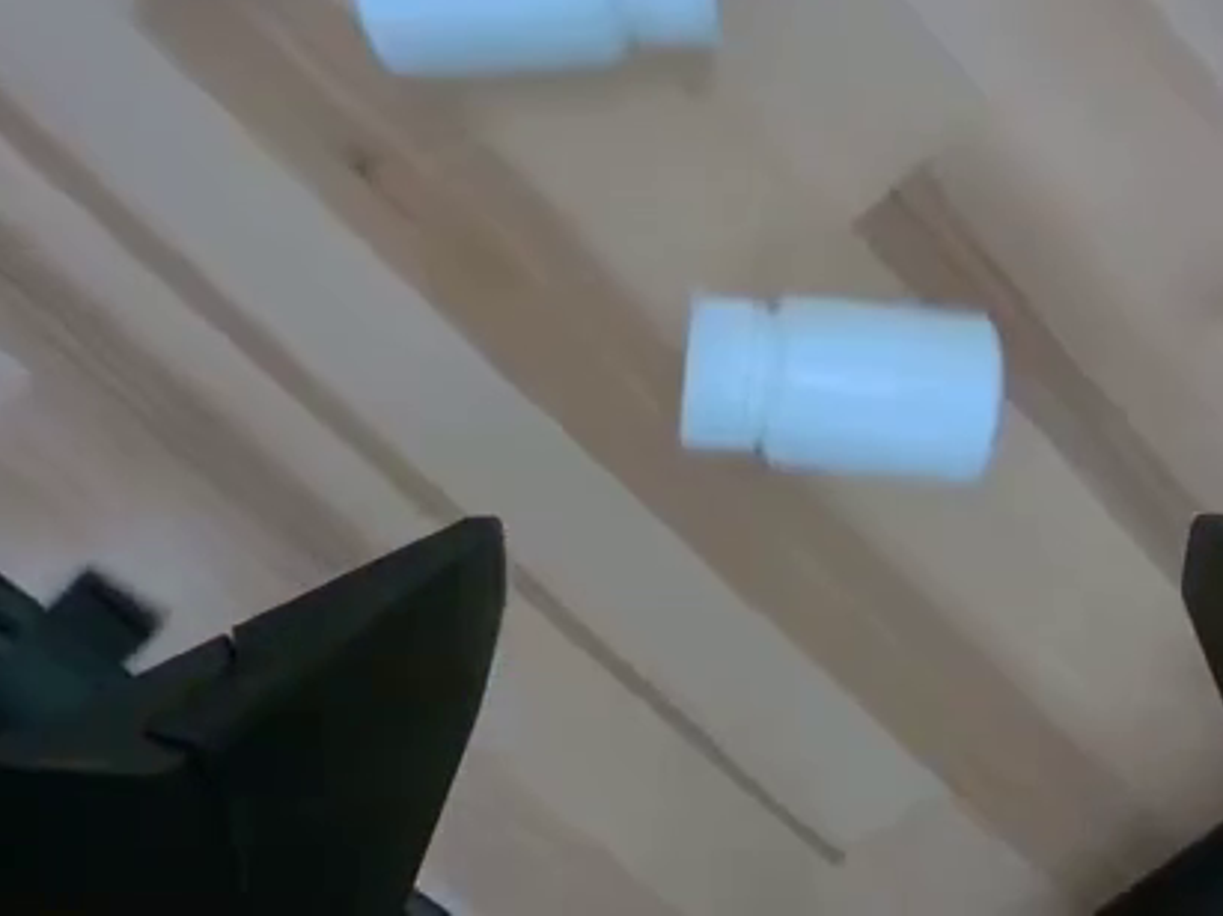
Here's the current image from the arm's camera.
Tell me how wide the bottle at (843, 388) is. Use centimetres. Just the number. 4.0
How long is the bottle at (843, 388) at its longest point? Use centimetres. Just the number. 7.1
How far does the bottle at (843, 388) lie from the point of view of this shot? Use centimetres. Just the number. 21.1
